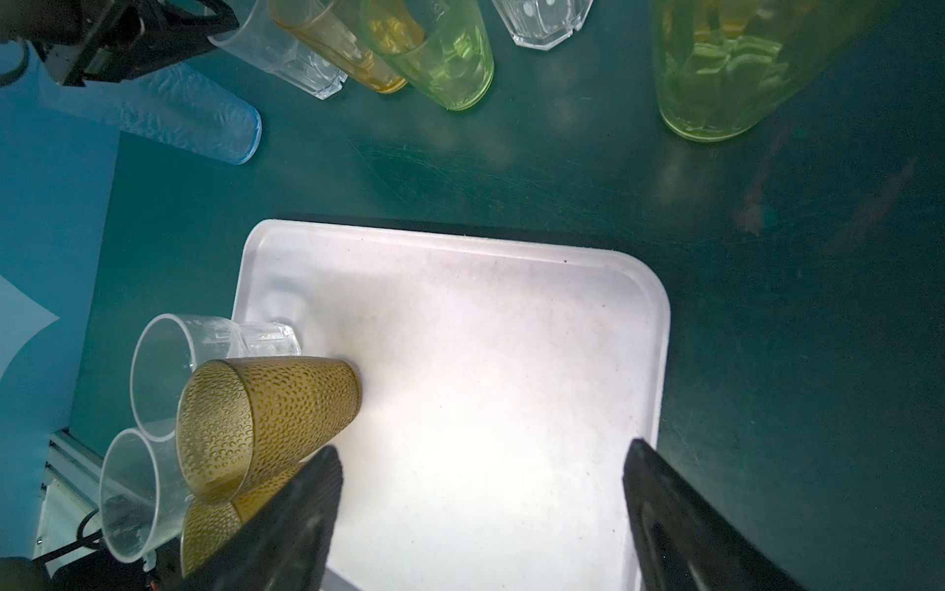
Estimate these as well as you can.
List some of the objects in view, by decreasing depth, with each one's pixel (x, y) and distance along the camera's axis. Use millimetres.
1. clear plastic cup: [170, 347], 263 mm
2. clear plastic cup: [258, 42], 257 mm
3. white tray: [508, 386], 226 mm
4. amber textured cup: [206, 528], 219 mm
5. amber textured cup: [241, 423], 187 mm

